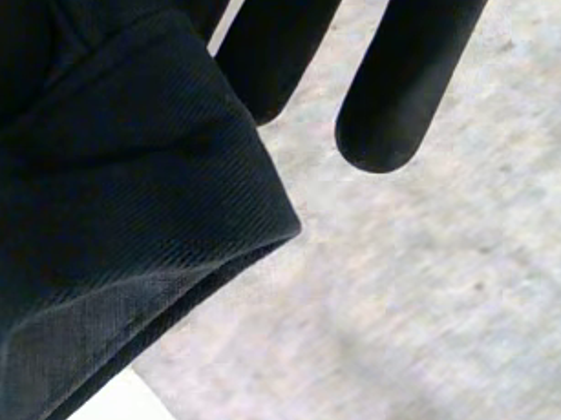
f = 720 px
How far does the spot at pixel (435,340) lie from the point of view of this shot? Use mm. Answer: 576 mm.
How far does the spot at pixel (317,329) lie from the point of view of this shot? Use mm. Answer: 594 mm.
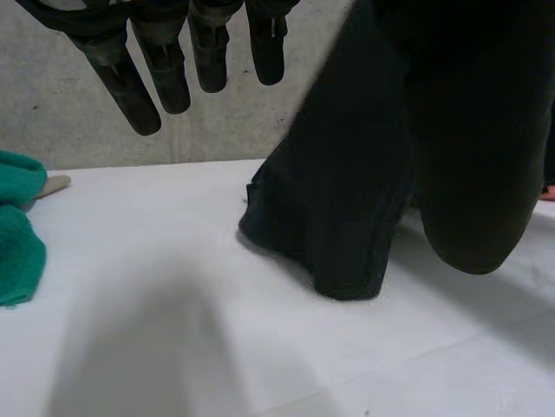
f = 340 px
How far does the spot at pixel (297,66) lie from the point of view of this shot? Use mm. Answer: 662 mm.
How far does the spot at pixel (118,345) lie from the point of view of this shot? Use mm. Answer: 192 mm.
